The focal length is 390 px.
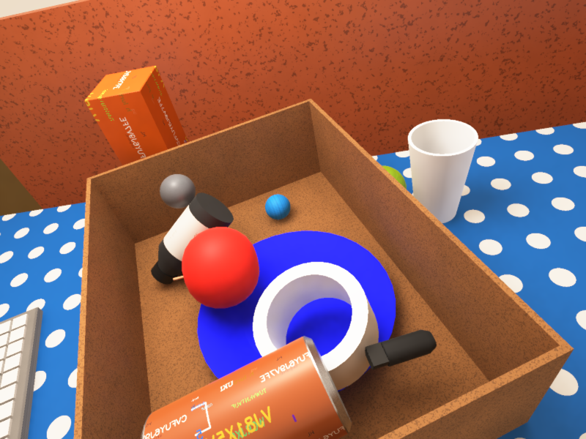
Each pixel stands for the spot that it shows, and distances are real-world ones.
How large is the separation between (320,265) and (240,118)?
1.689 ft

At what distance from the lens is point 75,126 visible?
789mm

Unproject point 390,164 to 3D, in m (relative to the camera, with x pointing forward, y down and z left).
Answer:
(0.580, -0.081, -0.146)

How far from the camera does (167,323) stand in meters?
0.441

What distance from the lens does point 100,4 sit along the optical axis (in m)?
0.638

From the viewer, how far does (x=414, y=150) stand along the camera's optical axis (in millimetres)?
419

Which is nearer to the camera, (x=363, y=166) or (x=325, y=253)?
(x=363, y=166)

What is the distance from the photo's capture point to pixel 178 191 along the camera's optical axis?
432 mm

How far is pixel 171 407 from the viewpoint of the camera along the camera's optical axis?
25.2cm

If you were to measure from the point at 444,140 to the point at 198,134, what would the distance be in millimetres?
521

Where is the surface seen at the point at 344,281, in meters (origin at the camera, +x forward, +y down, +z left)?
(0.334, 0.053, -0.044)

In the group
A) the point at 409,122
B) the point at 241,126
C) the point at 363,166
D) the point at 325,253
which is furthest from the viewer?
the point at 409,122

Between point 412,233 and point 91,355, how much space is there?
292 millimetres

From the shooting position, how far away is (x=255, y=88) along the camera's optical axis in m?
0.742

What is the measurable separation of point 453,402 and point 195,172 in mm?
405

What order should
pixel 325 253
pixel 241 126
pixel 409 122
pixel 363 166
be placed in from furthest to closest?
pixel 409 122 → pixel 241 126 → pixel 325 253 → pixel 363 166

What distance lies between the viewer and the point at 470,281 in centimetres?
30.2

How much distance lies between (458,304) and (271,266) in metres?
0.212

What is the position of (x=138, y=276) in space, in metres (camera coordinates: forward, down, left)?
(0.503, 0.073, 0.200)

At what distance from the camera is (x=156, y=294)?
47.5cm

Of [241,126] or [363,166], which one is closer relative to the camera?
[363,166]

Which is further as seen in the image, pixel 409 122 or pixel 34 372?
pixel 409 122

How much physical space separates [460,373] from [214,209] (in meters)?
0.296
